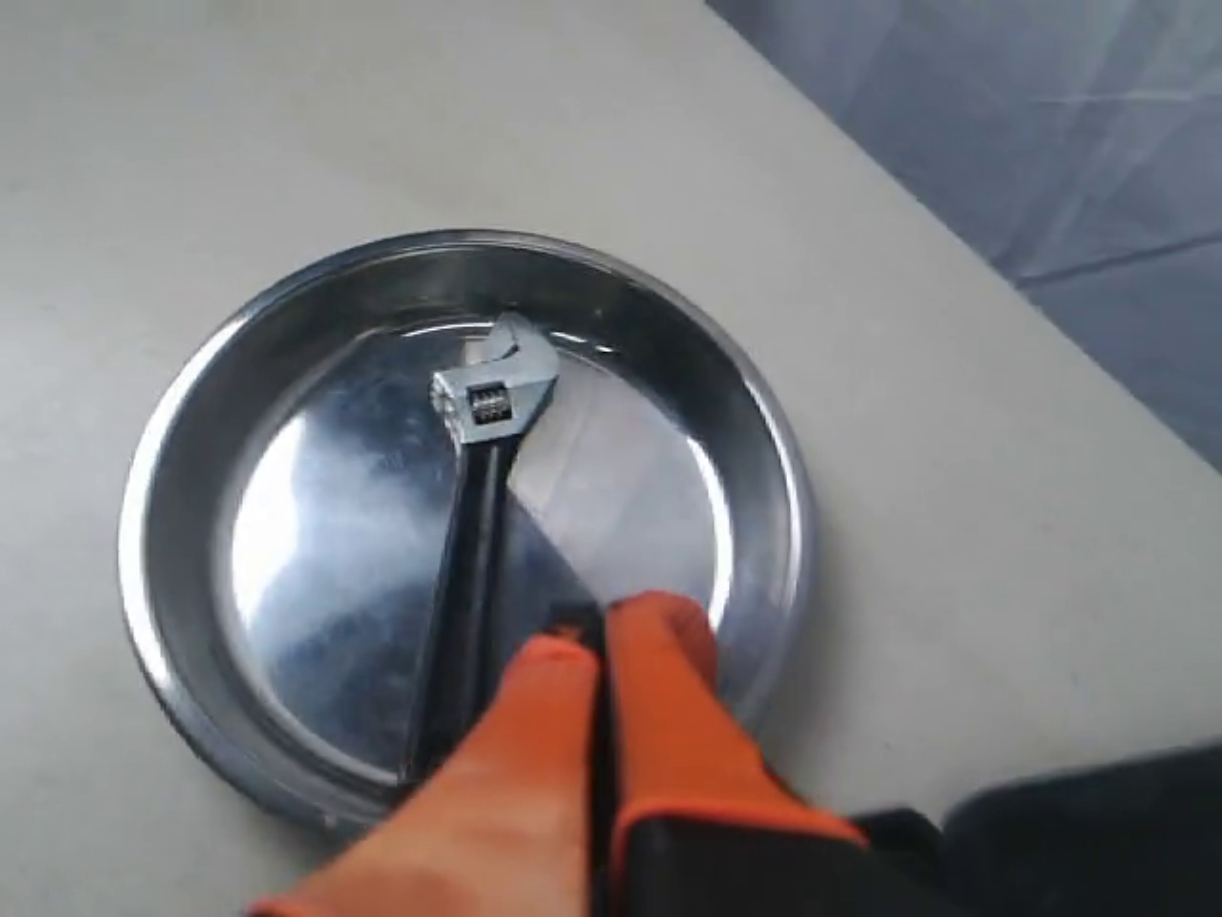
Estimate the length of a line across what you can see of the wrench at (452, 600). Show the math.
Physical size ≈ 17.8 cm
Opposite edges: (418, 782), (506, 315)
Size in the image = sqrt((506 - 418)^2 + (782 - 315)^2) = 475 px
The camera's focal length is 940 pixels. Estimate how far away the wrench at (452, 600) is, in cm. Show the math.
Depth = focal length * physical size / size in the image = 940 * 17.8 / 475 = 35.2 cm
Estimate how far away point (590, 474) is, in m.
0.37
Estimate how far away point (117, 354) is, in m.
0.37
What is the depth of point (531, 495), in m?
0.36
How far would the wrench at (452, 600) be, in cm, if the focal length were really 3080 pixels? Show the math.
Depth = focal length * physical size / size in the image = 3080 * 17.8 / 475 = 115.4 cm
